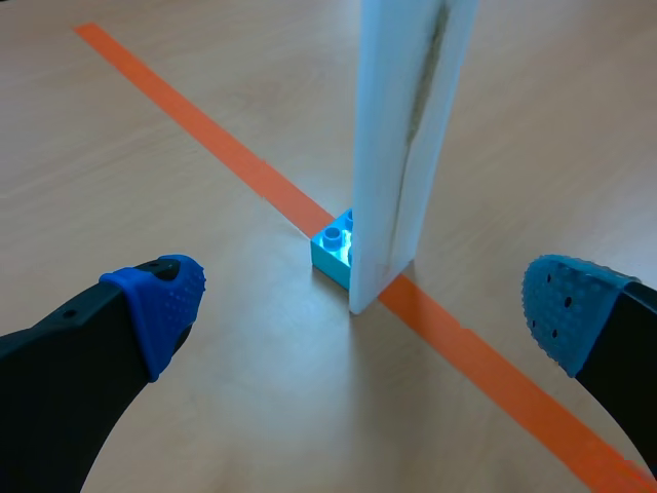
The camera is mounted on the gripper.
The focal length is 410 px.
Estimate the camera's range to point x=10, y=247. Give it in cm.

20.5 cm

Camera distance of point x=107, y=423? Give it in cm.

8.1 cm

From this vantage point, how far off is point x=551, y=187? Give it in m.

0.236 m

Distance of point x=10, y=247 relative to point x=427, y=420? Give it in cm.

22.0 cm

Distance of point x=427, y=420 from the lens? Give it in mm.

161 mm

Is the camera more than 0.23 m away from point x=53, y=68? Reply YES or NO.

YES

